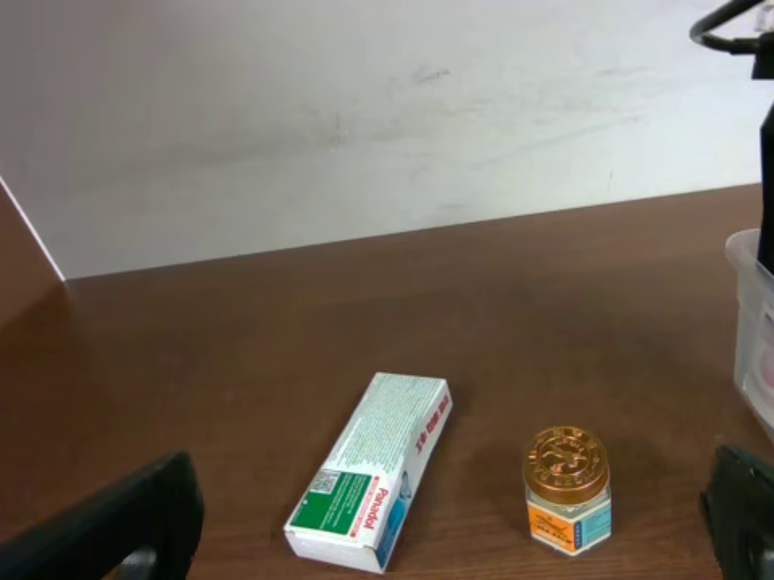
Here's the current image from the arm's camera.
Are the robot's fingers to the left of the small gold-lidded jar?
yes
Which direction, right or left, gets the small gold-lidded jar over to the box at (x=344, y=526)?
left
